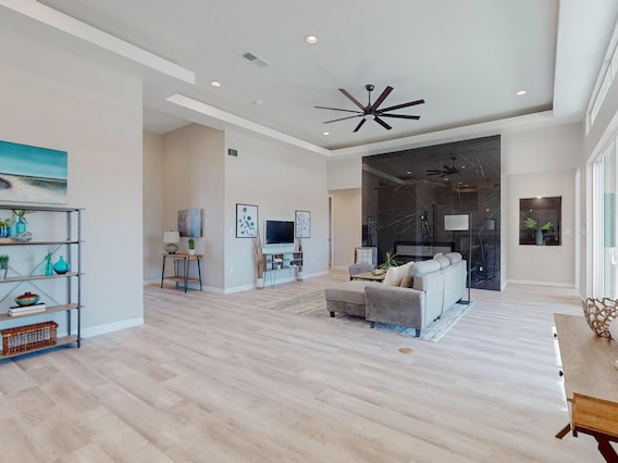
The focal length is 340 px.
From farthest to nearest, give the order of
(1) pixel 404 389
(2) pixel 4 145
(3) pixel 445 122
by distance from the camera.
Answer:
(3) pixel 445 122, (2) pixel 4 145, (1) pixel 404 389

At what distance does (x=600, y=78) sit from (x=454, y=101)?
2011mm

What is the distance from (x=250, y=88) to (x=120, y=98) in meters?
2.04

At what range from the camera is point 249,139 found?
24.2ft

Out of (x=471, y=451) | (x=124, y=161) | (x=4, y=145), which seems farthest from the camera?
(x=124, y=161)

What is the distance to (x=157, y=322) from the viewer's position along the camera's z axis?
461 centimetres

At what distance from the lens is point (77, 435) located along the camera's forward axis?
2.07 meters

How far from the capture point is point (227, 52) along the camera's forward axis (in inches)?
171

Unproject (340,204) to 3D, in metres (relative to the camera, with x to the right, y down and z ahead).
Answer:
(1.06, -0.92, 11.71)

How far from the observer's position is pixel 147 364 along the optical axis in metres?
3.15

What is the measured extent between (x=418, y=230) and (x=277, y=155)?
3.86m

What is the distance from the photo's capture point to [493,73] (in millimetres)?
4984

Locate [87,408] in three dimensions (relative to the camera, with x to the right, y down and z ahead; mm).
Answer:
(-1586, 1266, 2377)

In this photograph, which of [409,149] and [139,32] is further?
[409,149]

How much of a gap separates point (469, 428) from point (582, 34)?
3942 millimetres

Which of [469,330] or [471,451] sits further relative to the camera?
[469,330]

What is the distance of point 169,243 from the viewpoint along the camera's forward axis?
7.46 metres

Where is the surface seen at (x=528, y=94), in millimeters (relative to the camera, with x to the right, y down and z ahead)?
(3627, -2280, 5739)

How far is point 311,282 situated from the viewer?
8.37m

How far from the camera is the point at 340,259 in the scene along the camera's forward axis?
460 inches

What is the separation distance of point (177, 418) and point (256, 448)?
638mm

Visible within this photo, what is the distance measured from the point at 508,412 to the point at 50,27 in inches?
207

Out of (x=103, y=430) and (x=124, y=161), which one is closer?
(x=103, y=430)
